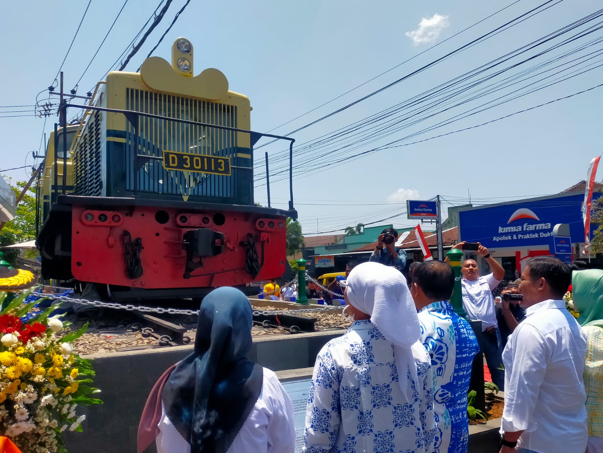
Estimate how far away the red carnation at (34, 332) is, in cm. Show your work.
Endpoints: (19, 339), (44, 325)
True size ≈ 12.2 cm
Size in pixels = sqrt((44 - 19)^2 + (339 - 325)^2) = 29 px
Focal length ≈ 470 px
Depth = focal length * true size / size in pixels = 470 * 12.2 / 29 = 197.7 cm
